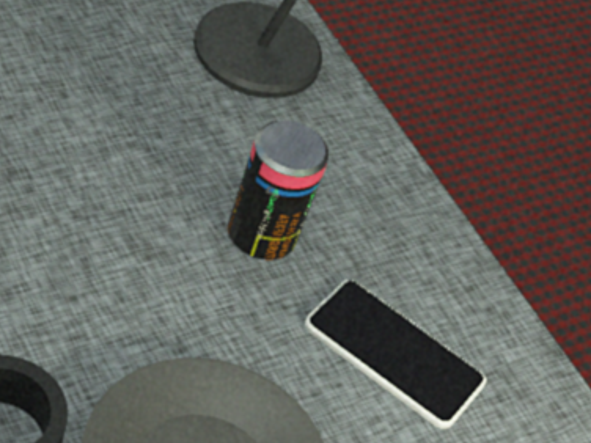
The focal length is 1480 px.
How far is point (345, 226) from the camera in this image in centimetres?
139.8

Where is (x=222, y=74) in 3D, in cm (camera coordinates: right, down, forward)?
(-7.3, -14.6, 147.3)

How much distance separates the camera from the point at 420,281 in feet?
4.513

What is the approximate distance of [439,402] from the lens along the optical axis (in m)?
1.278

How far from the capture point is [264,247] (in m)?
1.328

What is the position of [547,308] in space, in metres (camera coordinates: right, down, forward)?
(0.420, 0.145, 2.476)

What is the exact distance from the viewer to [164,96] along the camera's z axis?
4.770 feet

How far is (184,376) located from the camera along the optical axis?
1.219m

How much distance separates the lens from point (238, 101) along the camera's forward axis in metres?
1.475

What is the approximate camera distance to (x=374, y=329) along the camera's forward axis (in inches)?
51.74
